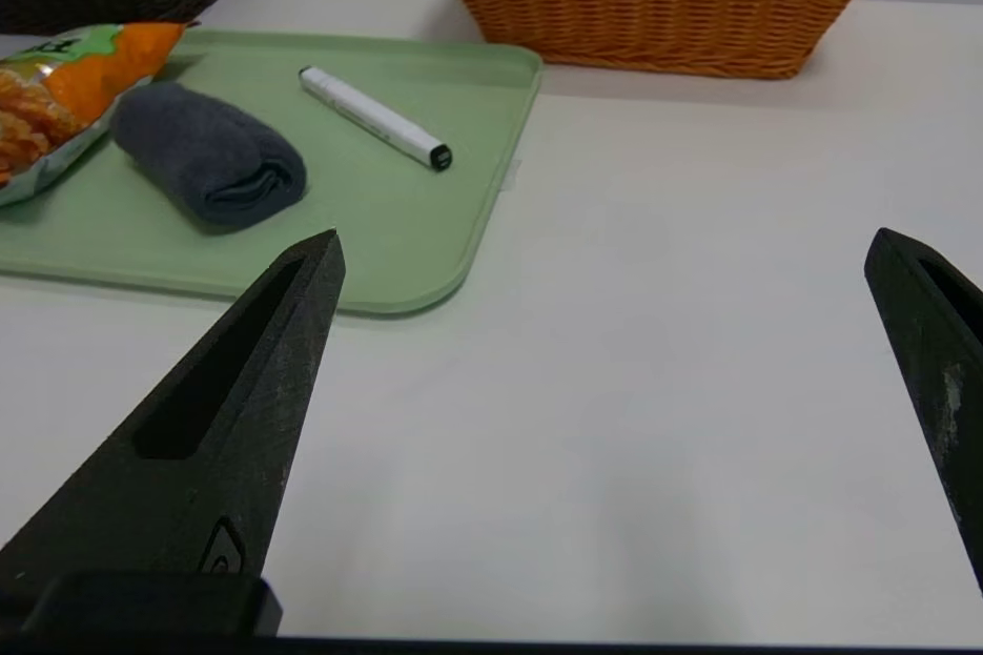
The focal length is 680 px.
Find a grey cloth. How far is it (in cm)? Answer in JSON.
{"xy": [227, 167], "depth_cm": 32.9}
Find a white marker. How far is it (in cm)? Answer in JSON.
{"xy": [344, 99], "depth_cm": 42.2}
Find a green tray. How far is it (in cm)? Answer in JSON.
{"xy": [101, 230], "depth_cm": 35.1}
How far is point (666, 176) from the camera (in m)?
0.381
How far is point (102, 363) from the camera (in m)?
0.287
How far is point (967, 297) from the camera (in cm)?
9.4
